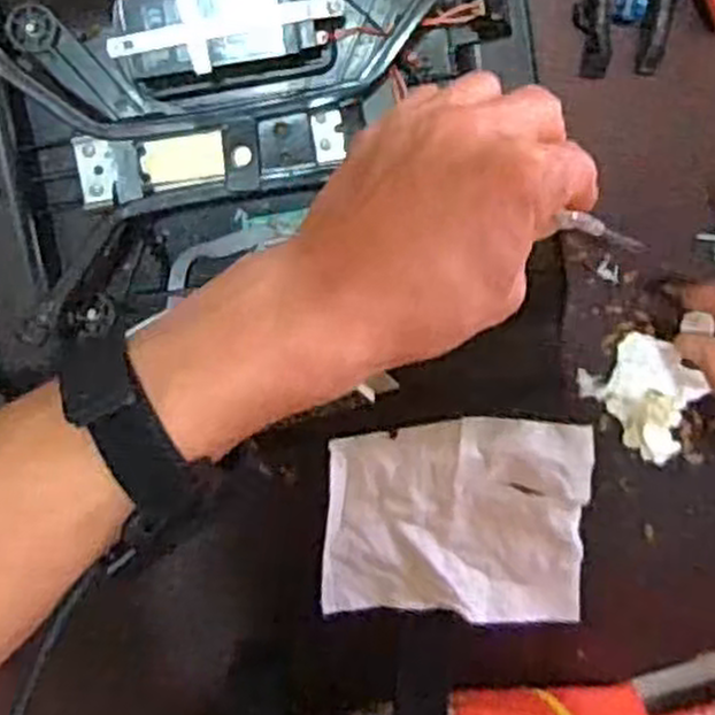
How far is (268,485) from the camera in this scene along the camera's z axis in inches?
22.84

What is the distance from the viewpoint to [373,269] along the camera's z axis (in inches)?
11.54

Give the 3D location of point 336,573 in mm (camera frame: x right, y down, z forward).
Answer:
(-15, 134, 606)

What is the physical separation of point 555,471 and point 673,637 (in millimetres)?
149

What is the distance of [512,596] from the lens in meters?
0.61

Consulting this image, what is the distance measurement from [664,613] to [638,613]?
1.9 cm

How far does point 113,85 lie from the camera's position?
494mm

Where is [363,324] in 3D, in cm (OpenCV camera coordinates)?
(0.2, -1.2, 29.4)

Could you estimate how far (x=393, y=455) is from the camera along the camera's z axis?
58.7 centimetres

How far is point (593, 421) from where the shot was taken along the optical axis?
583 mm

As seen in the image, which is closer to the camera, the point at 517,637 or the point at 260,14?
the point at 260,14

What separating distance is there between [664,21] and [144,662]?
0.53 meters

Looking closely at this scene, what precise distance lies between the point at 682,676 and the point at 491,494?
1.00 meters

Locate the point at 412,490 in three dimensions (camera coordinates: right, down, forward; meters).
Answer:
(0.033, 0.081, 0.593)

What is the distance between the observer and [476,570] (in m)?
0.61

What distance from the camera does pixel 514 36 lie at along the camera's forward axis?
47.5 cm

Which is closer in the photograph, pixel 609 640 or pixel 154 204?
pixel 154 204

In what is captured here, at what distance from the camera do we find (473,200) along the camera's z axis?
29.7 centimetres

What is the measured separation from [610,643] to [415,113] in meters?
0.43

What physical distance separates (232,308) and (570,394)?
32.8 centimetres
